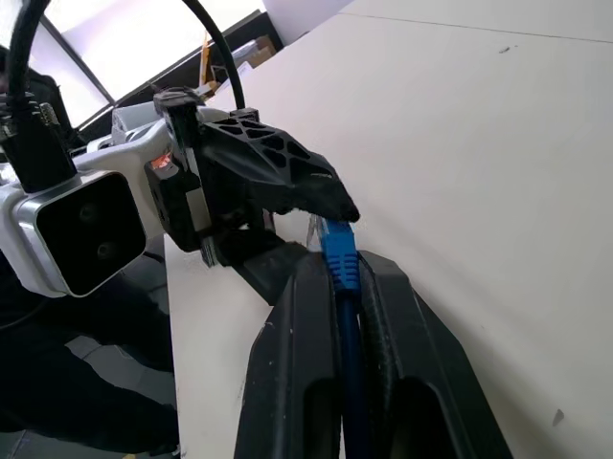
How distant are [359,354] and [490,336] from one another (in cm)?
13.2

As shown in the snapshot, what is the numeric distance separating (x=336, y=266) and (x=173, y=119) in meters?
0.10

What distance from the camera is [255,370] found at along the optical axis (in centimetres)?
6.2

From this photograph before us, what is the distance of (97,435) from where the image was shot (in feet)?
2.72

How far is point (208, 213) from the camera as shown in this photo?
18.6 cm

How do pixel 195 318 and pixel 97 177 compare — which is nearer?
pixel 97 177

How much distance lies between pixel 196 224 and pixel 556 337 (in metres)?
0.17

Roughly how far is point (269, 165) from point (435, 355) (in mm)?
75

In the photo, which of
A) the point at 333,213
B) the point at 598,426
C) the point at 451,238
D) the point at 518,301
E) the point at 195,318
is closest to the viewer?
the point at 333,213

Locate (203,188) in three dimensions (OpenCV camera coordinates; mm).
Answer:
(-46, -19, 176)

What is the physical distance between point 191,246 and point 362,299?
0.13m

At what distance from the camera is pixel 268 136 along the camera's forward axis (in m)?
0.12

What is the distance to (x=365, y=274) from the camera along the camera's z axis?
82mm

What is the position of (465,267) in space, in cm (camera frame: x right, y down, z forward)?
(9.1, 2.1, 20.8)

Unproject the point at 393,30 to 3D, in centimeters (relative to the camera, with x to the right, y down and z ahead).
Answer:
(12.6, -27.5, 51.6)

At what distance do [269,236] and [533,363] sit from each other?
0.13 m

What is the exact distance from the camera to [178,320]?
0.963 feet

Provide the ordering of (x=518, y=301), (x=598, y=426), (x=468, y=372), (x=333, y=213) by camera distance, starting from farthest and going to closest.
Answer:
(x=518, y=301) > (x=598, y=426) > (x=333, y=213) > (x=468, y=372)

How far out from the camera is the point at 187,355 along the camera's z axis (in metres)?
0.26

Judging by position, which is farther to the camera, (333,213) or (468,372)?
(333,213)

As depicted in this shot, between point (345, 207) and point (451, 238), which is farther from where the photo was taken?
point (451, 238)

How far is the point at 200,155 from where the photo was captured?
0.534 ft

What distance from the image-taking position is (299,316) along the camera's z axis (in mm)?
68
